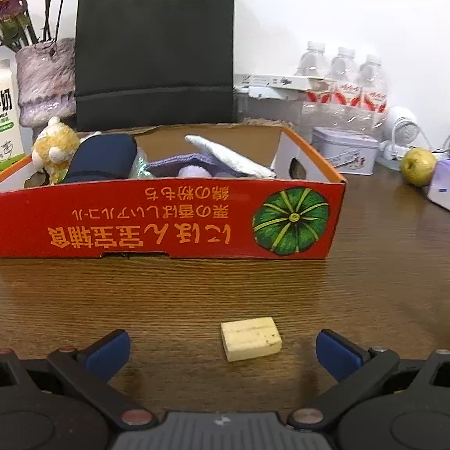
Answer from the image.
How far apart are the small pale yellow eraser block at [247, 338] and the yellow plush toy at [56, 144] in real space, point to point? Approx. 281 mm
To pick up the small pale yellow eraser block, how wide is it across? Approx. 22 mm
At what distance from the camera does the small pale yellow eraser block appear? Approx. 156 mm
